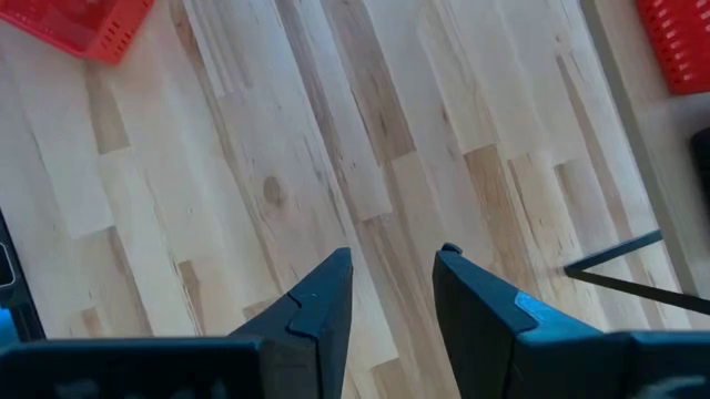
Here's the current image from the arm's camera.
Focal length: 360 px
the point at (88, 223) distance from viewpoint (cm):
34.6
distance the point at (271, 216) to the point at (163, 81) (cm):
17.3
camera-to-point at (163, 81) distance (cm):
35.6
the point at (606, 113) range from camera (cm):
39.2
farther target (the point at (37, 346), the point at (458, 204)):
point at (458, 204)
the point at (391, 41) range from camera (cm):
37.5
